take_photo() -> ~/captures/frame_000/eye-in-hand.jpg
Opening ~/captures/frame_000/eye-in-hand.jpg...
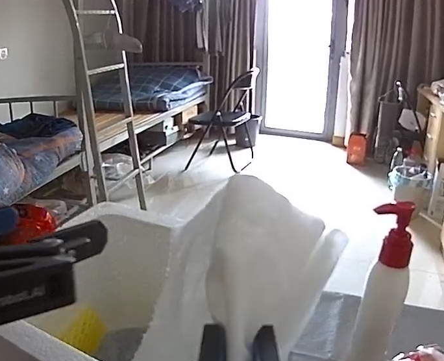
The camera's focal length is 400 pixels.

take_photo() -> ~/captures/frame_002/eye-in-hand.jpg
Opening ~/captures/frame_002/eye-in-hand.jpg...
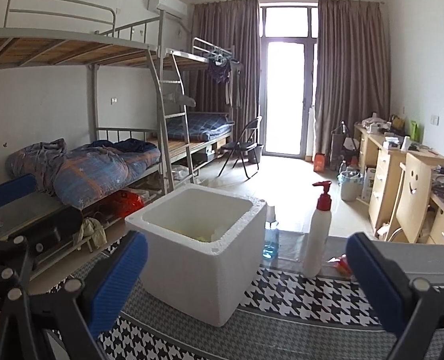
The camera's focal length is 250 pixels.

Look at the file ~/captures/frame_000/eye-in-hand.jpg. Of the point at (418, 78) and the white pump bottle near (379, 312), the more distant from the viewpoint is the point at (418, 78).
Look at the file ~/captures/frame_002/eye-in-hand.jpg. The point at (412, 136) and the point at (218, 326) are 2.6 m apart.
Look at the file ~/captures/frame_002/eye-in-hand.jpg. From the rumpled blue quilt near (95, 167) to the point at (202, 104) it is 3.0 m.
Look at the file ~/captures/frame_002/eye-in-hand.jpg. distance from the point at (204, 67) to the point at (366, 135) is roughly 2.2 m
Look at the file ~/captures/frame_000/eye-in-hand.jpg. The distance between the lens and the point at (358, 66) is 3.3 m.
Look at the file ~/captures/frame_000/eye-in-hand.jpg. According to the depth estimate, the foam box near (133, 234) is 0.3 m from the camera.
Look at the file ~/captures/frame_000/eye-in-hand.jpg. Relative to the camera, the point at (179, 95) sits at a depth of 3.2 m.
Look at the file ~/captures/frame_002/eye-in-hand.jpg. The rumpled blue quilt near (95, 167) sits 1.3 m from the camera.
